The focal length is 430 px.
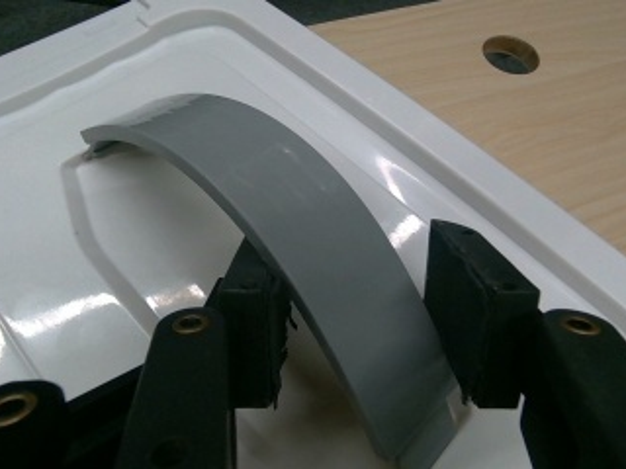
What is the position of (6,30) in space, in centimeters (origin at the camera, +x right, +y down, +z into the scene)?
(-90.3, -60.5, 127.2)

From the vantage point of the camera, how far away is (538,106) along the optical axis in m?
0.33

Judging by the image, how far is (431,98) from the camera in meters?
0.33

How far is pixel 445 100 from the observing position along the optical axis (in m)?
0.33

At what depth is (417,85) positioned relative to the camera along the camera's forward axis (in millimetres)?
340

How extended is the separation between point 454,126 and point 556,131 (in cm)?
8.0

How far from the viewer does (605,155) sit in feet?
1.02

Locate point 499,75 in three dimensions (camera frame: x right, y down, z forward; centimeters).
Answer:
(15.6, -13.3, 34.9)

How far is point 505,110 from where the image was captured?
33.1cm

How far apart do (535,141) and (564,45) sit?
0.13 m

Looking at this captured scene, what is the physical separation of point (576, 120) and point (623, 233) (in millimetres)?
102

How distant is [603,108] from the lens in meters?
0.34

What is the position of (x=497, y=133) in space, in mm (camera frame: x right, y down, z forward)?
(141, -77, 318)

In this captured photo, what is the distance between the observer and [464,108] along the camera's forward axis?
0.33 meters

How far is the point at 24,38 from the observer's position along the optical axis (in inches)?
49.67
